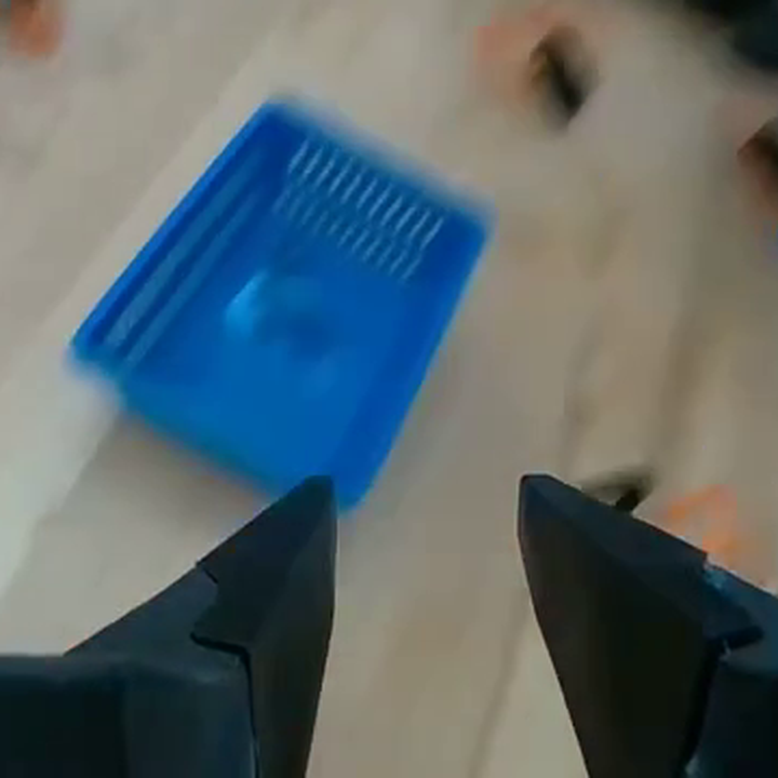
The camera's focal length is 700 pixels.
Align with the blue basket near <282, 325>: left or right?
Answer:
left
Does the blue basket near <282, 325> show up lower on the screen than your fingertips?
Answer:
no
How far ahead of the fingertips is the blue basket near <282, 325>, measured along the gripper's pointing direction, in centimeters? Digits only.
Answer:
21.8
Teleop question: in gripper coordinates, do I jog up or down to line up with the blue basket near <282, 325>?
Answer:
down
